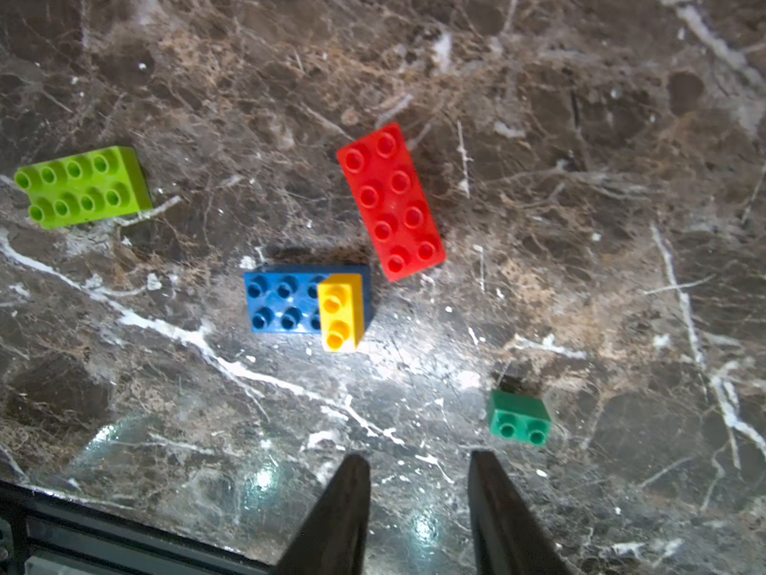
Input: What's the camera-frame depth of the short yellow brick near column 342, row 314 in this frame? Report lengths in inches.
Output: 5.9 inches
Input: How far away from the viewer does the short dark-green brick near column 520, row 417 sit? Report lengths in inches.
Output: 7.1 inches
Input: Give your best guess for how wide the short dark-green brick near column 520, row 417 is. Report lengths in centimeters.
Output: 3.5 centimeters
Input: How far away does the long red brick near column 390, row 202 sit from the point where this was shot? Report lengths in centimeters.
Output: 15.5 centimeters
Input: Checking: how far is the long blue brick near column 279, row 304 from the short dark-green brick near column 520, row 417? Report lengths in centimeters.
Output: 14.4 centimeters
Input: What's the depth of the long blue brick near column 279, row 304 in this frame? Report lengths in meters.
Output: 0.173 meters
